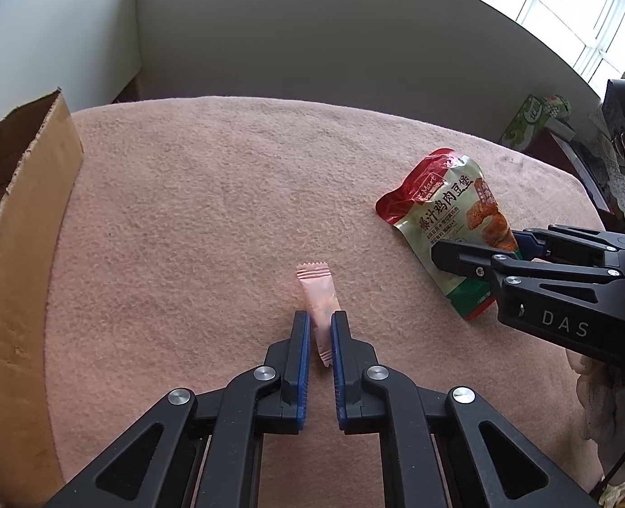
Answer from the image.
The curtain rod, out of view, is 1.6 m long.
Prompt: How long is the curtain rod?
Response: 1.6 m

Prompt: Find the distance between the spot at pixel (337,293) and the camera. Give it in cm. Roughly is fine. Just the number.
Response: 14

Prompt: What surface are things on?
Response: A soft, pinkish fabric surface

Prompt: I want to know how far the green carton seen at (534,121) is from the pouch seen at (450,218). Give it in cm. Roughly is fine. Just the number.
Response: 83

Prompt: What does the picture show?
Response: A gripper reaches for a small pink packet while another gripper is beside a red, white and green snack bag, with a cardboard box at the left.

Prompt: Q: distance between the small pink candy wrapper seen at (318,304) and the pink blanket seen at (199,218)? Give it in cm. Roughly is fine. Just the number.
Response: 9

